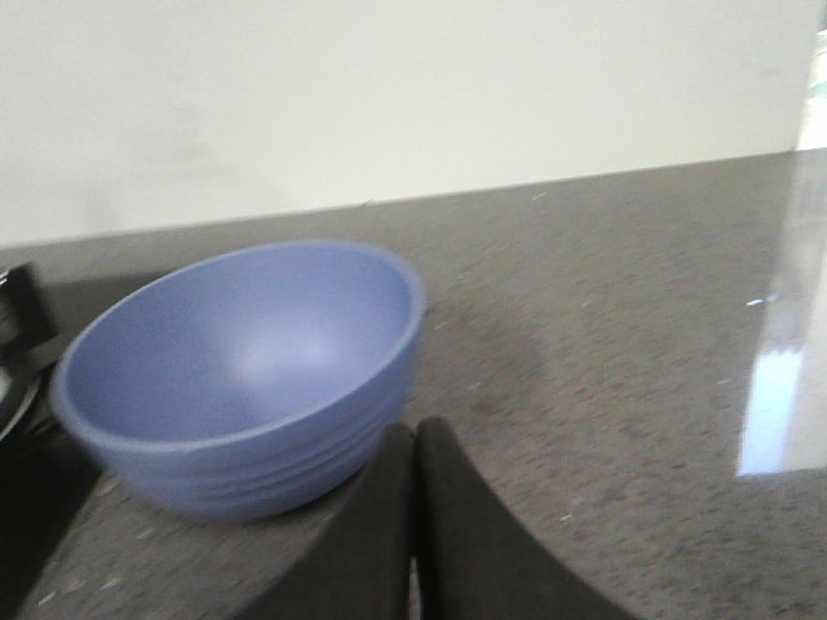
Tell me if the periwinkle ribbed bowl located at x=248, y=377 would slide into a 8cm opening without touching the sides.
No.
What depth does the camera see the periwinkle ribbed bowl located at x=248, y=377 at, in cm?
33.5cm.
